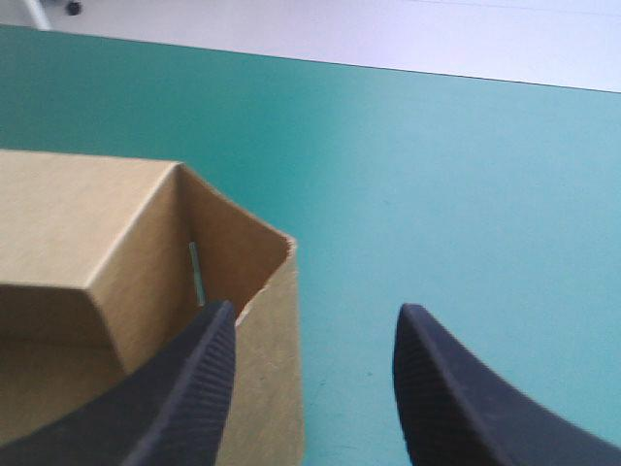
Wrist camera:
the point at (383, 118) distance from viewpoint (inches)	21
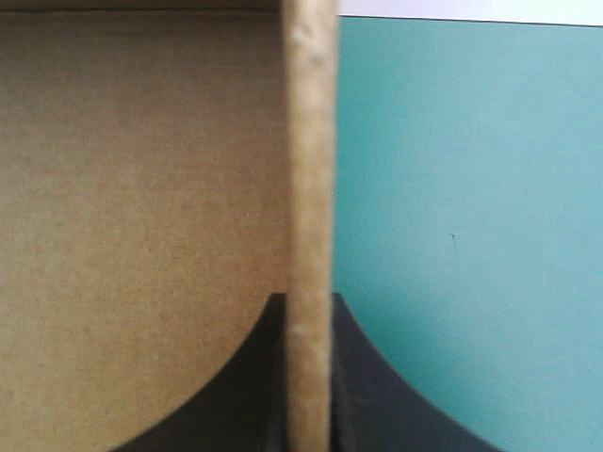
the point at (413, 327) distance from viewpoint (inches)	15
